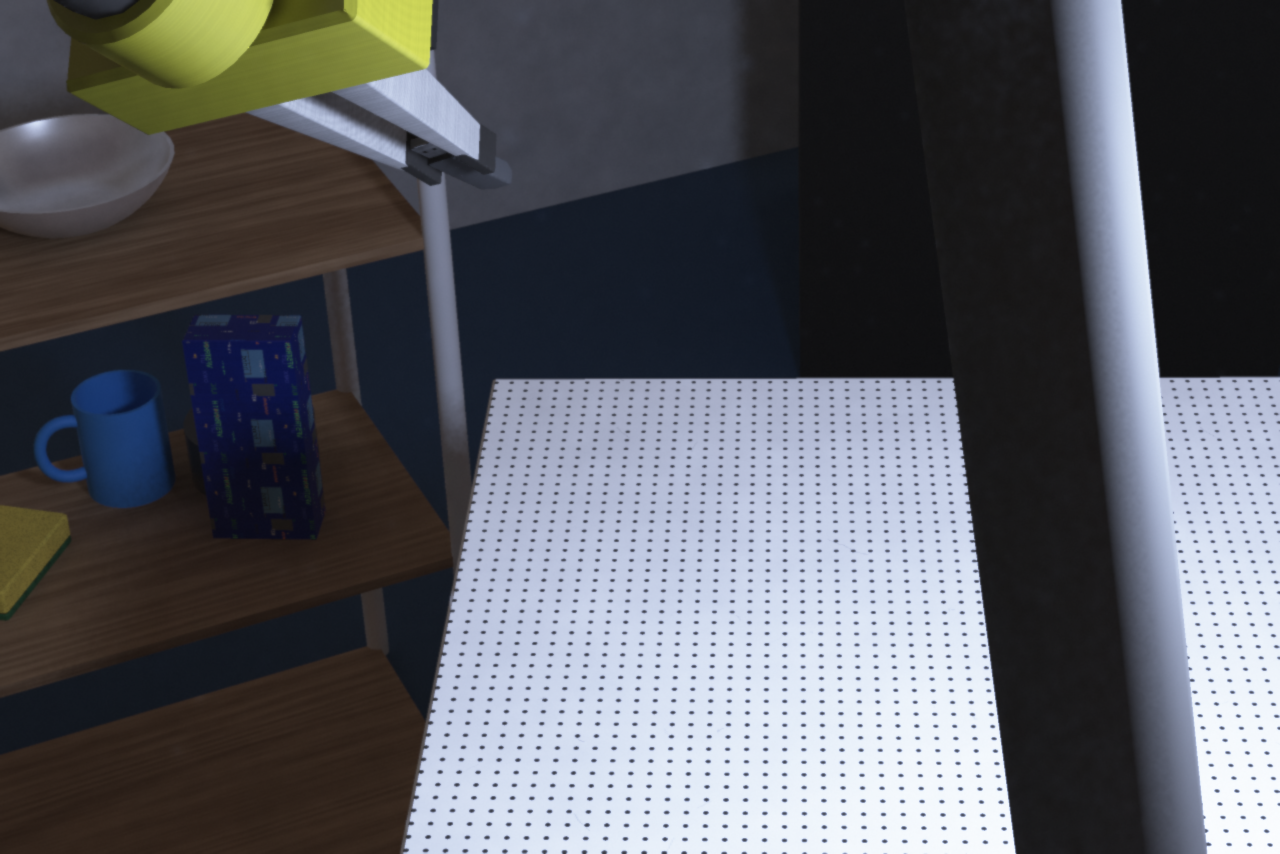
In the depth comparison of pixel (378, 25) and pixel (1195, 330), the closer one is pixel (378, 25).
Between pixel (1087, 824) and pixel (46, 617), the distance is 126.3 cm.
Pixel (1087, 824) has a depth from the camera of 69.6 cm.
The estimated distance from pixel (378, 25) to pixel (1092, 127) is 31.8 cm.
